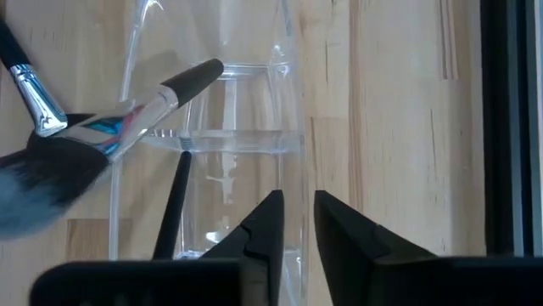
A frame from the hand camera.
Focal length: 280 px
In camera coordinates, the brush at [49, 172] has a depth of 2.4in.
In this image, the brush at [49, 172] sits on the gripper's left.
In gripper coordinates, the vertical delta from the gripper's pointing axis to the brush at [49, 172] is 1.2in up.
